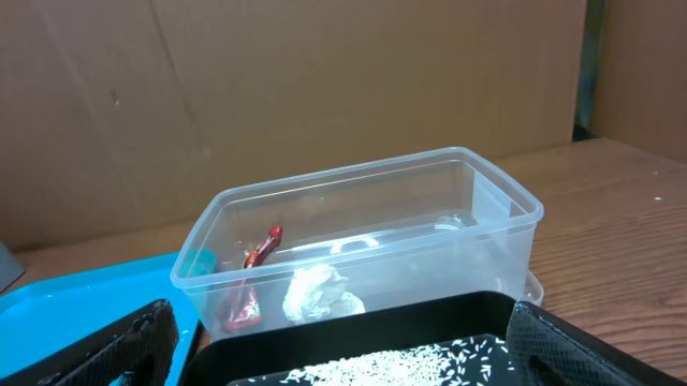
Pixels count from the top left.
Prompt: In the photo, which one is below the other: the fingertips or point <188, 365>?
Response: Point <188, 365>

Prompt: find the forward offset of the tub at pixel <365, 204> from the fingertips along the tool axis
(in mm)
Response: 339 millimeters

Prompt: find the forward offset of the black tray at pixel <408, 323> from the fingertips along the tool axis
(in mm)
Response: 151 millimeters

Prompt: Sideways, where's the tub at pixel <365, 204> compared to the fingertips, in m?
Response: Right by 0.030 meters

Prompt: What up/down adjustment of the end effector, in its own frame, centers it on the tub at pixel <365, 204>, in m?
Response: Down by 0.134 meters

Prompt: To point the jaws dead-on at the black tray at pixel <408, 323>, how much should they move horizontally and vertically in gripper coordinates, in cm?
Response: Right by 5.7 centimeters; down by 15.3 centimeters

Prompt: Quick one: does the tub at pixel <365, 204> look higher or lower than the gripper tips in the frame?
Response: Higher

